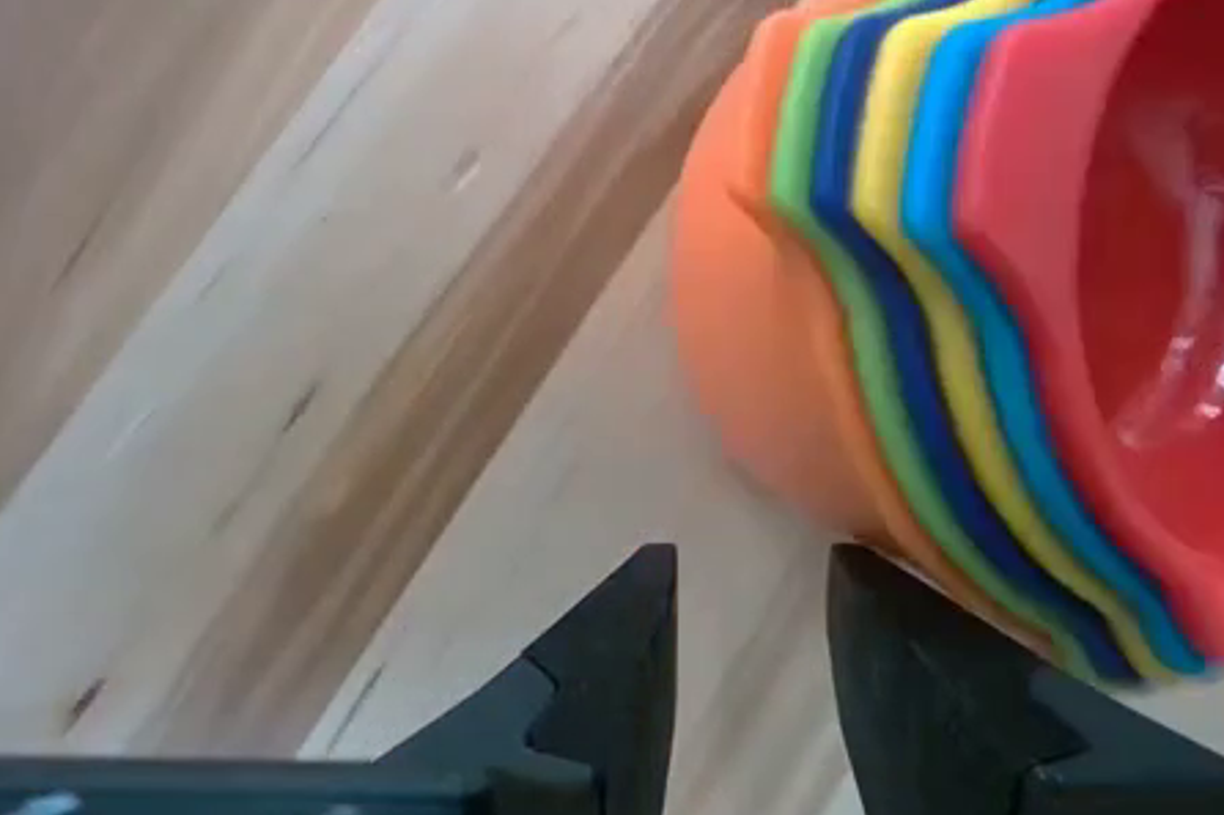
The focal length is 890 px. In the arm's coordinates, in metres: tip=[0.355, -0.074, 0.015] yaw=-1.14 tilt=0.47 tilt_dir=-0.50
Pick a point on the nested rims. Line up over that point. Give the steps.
Nested rims: pixel (967, 591)
Going straight down, the gripper lands at: (688, 548)
Gap right in the picture ≈ 0.012 m
Gap up in the picture ≈ 0.003 m
Picture right, in the arm's axes = (cos(yaw), sin(yaw)) = (cos(-1.14), sin(-1.14)) = (0.418, -0.909)
Picture up, in the arm's axes = (-sin(yaw), cos(yaw)) = (0.909, 0.418)
Move = gap right × picture right + gap up × picture up = 0.012 × (0.418, -0.909) + 0.003 × (0.909, 0.418) = (0.008, -0.010) m
New position = tip + move = (0.355, -0.074) + (0.008, -0.010) = (0.363, -0.084) m
Distance to move = √(0.008² + (-0.010)²) = 0.013 m
Lined up already (within 0.02 m)? 0.013 < 0.02, so yes
